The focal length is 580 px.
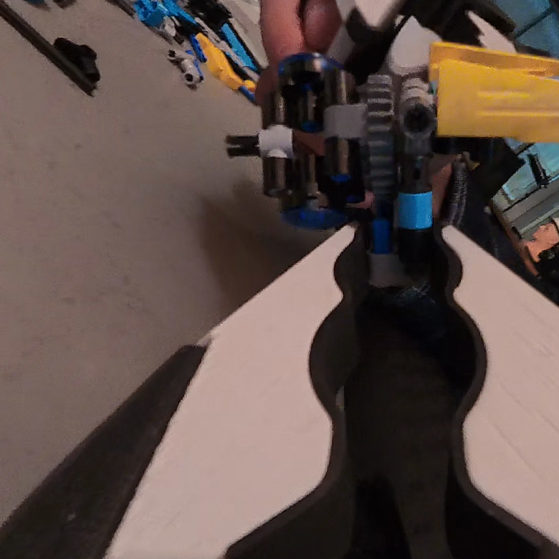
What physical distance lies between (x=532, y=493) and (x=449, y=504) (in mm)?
14

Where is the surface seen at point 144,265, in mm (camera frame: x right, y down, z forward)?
(-46, -5, 232)

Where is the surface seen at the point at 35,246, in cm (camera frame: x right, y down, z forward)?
(-6.9, -1.0, 19.6)

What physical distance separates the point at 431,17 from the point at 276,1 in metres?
0.069

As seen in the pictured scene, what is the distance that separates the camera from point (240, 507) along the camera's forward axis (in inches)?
2.80

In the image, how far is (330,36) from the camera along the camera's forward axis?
22.1cm

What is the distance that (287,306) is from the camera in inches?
4.13

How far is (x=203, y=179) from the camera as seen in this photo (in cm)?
31.8

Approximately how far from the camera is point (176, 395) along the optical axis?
90mm

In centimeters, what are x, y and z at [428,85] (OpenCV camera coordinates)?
(3.4, -4.3, 12.3)

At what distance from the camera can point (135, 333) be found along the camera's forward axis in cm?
20.7

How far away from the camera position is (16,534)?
0.242 feet

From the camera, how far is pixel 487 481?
0.223 ft

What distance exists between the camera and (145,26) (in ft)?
1.258
